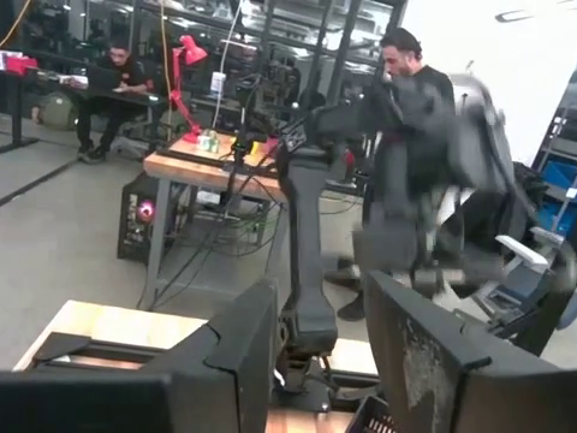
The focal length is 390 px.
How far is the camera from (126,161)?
457.6 cm

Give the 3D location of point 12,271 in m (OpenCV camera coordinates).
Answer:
(-1.572, 0.312, 2.201)

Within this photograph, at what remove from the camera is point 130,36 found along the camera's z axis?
3.630 m

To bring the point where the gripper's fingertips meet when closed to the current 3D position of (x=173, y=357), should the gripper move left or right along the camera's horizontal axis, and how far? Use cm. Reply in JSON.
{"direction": "left", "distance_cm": 2.9}

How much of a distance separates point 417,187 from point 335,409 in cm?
41.8

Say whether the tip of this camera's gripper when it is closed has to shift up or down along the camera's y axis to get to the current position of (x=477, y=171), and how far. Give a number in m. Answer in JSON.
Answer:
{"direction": "up", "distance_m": 0.058}

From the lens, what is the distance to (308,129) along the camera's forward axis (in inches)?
23.10

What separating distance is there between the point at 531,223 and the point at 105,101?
3.875m

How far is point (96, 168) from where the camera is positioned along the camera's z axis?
13.529ft

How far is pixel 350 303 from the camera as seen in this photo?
8.130 ft

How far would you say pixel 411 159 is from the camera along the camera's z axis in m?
0.369

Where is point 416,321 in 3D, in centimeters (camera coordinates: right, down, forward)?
(2.5, 2.0, 7.5)

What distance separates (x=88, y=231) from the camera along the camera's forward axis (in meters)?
2.825

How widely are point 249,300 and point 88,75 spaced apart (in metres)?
4.220

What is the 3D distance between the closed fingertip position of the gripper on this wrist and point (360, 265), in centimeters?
27.8

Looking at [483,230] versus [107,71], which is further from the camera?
[107,71]

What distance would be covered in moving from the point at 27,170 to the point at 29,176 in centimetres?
16.7

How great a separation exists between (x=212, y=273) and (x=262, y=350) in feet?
7.674

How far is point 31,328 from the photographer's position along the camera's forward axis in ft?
5.970

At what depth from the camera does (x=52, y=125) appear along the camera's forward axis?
466.6cm

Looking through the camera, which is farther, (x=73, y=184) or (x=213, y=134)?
(x=73, y=184)

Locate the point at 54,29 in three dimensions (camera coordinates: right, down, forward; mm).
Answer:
(-2256, -1804, 3749)

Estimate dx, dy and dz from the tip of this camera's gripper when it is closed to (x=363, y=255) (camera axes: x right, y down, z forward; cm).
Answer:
(6.1, 1.7, 26.1)

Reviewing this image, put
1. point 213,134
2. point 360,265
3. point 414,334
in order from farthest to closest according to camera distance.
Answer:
point 213,134, point 360,265, point 414,334

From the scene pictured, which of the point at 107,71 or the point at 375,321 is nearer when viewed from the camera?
the point at 375,321

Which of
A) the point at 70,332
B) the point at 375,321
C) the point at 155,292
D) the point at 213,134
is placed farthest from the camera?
the point at 213,134

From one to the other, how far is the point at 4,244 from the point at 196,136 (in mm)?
1418
